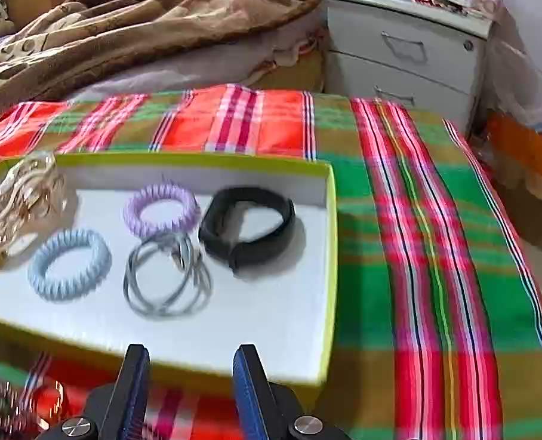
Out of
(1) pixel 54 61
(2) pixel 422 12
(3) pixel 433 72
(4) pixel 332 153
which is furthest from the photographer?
(3) pixel 433 72

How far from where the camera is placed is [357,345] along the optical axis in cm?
18.0

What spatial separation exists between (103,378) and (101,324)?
0.032 metres

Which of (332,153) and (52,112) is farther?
(52,112)

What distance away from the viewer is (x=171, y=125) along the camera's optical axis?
335mm

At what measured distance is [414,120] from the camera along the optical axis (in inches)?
14.72

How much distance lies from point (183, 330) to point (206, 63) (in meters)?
0.591

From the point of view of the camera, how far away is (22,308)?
180mm

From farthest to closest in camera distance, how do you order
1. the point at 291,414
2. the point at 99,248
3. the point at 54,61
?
1. the point at 54,61
2. the point at 99,248
3. the point at 291,414

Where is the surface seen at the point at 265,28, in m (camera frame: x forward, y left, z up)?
(0.690, -0.007, 0.394)

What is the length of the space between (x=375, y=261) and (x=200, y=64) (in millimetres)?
555

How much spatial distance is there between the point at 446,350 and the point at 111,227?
0.226 meters

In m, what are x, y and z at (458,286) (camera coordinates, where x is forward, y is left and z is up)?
(0.210, -0.122, -0.037)

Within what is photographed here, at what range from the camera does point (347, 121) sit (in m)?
0.354

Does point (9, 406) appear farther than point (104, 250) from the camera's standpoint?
No

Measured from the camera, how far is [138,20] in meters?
0.944

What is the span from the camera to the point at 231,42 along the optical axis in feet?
2.170

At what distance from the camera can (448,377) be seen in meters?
0.166

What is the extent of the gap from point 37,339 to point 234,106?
285mm

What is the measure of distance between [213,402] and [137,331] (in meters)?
0.057

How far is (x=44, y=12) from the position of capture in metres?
1.532

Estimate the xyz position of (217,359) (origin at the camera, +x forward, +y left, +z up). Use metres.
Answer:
(0.168, 0.024, -0.068)

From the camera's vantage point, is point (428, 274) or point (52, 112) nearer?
point (428, 274)
